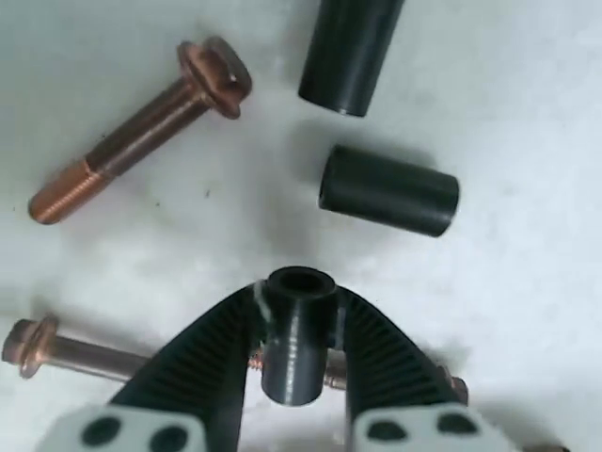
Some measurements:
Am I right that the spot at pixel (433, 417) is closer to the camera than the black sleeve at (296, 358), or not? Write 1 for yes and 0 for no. 1
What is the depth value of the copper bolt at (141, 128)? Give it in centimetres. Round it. roughly 10 centimetres
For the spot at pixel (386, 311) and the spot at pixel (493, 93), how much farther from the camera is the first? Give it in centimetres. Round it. roughly 3 centimetres
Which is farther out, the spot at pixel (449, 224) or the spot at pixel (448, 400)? the spot at pixel (449, 224)
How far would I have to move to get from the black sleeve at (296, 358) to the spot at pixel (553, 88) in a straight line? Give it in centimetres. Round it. roughly 10 centimetres
